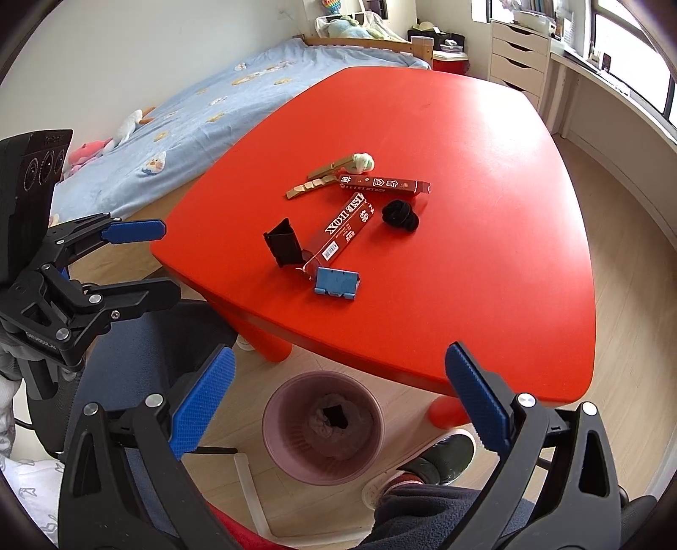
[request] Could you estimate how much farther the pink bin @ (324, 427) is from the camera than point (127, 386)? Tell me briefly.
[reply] Around 0.326 m, I think.
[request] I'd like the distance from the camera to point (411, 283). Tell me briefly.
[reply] Point (411, 283) sits about 0.199 m away.
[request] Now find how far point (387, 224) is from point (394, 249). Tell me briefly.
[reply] roughly 0.030 m
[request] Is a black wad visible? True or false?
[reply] true
